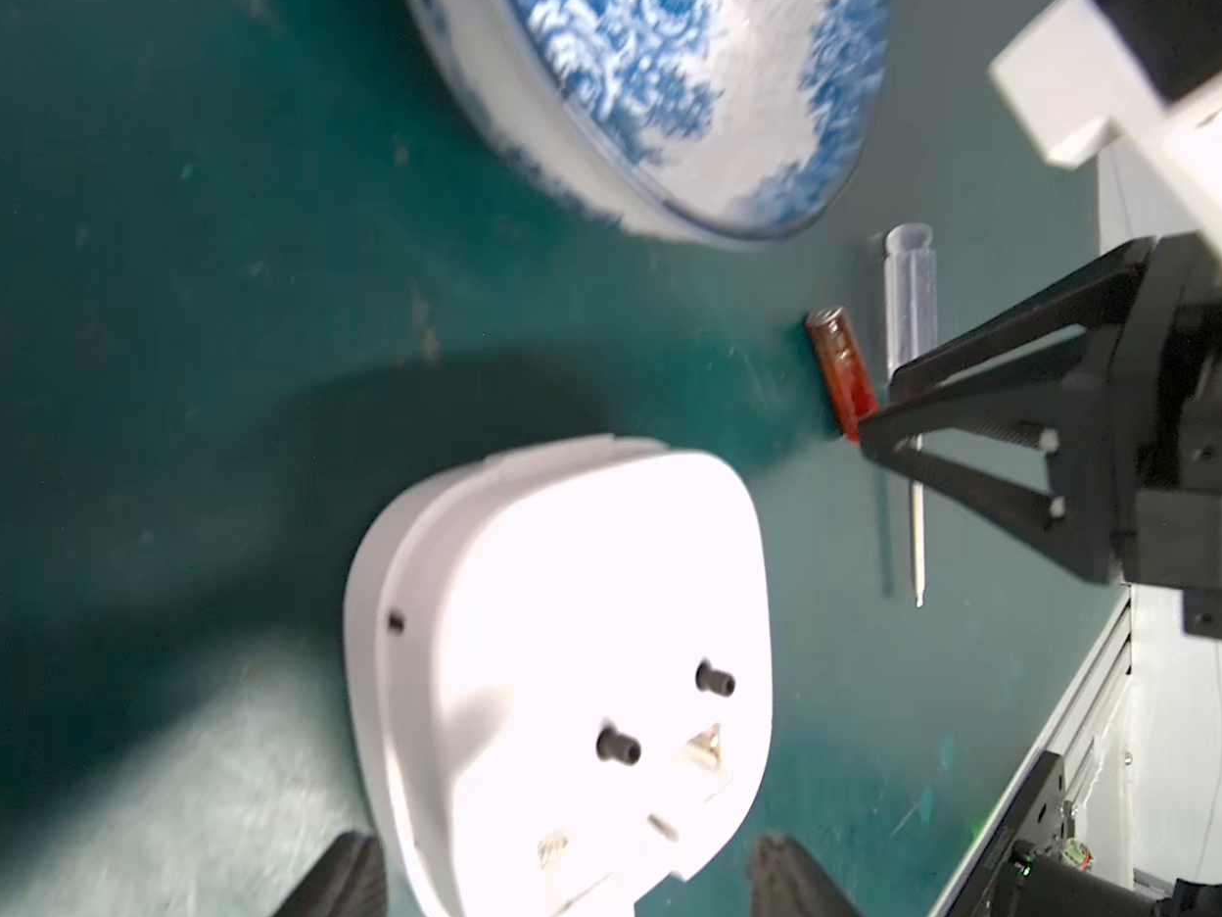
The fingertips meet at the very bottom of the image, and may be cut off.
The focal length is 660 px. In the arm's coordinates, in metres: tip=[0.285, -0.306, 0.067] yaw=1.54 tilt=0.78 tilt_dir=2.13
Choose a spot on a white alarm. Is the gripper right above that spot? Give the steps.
White alarm: pixel (552, 684)
Spot straight below the gripper: (490, 815)
Error right in the image ~ 0.013 m
Error up in the image ~ 0.017 m
Image right, in the arm's axes = (cos(yaw), sin(yaw)) = (cos(1.54), sin(1.54)) = (0.031, 1.000)
Image up, in the arm's axes = (-sin(yaw), cos(yaw)) = (-1.000, 0.031)
Move = error right * image right + error up * image up = 0.013 * (0.031, 1.000) + 0.017 * (-1.000, 0.031) = (-0.017, 0.014) m
Target = tip + move = (0.285, -0.306) + (-0.017, 0.014) = (0.268, -0.292) m
Distance to move = sqrt((-0.017)**2 + 0.014**2) = 0.022 m
Lined up (within 0.02 m)? 0.022 >= 0.02, so no
